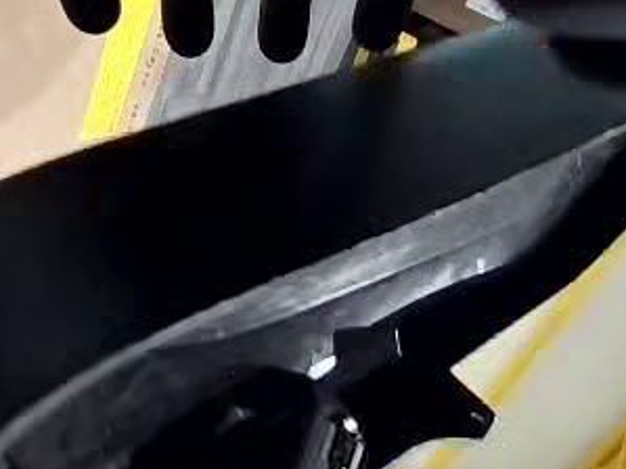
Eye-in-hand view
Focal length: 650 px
### Give me the range from the camera to the point at (459, 166). (in m) Number only.
0.11

### Depth to the point at (580, 116), please. (in m) Number only.
0.13

### From the camera, how far is the point at (34, 313) (m)? Number only.
0.09

### The point at (344, 176) is how far from the point at (42, 139) (m)? Number only.
0.31

